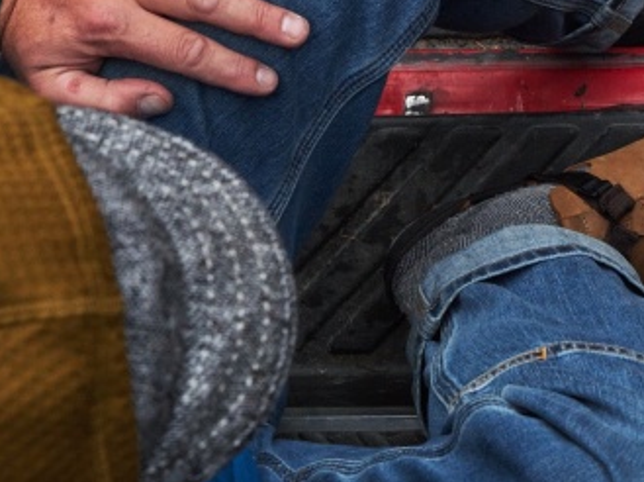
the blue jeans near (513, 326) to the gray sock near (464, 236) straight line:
0.115 m
